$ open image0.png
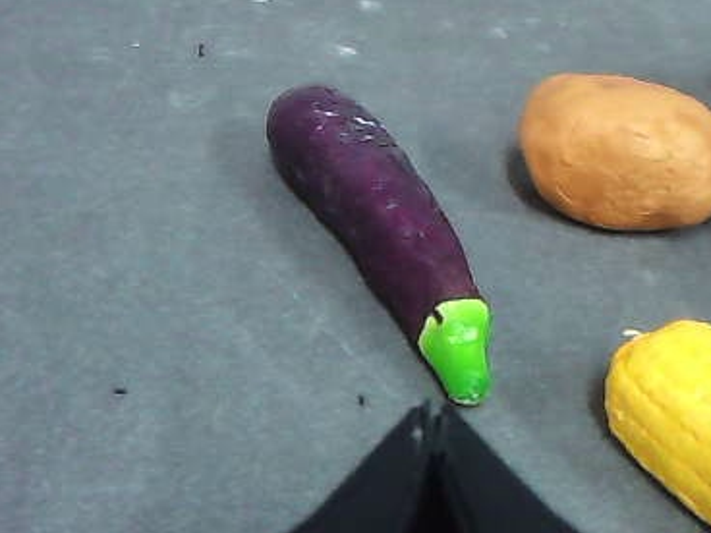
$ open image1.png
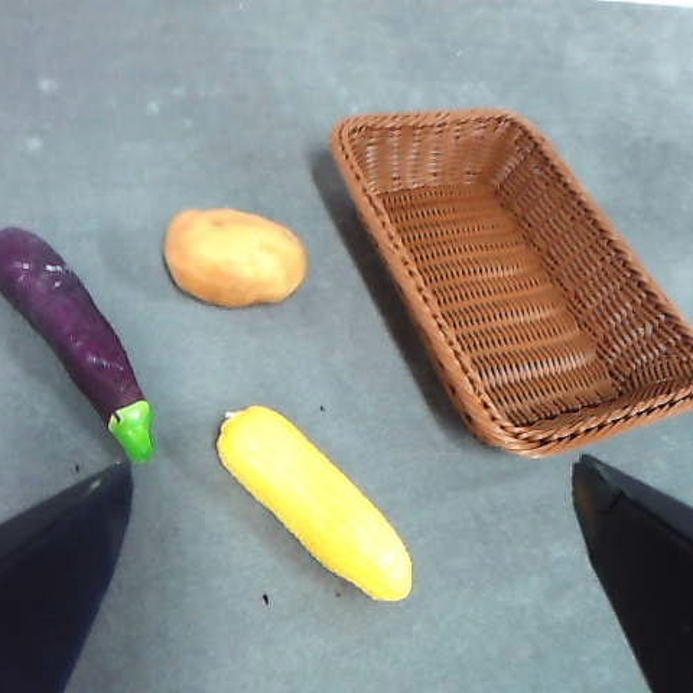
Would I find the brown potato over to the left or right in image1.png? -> left
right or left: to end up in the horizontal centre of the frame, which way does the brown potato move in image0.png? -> left
